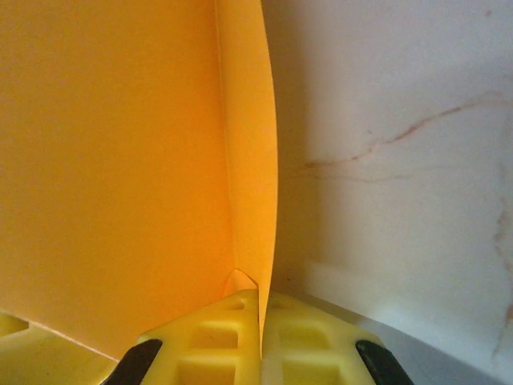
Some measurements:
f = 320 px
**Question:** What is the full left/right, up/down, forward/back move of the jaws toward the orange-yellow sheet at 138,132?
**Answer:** left 2.9 centimetres, up 5.1 centimetres, forward 0.4 centimetres

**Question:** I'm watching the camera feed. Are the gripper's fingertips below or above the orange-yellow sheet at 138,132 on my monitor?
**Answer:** below

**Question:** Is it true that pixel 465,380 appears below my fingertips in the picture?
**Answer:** yes

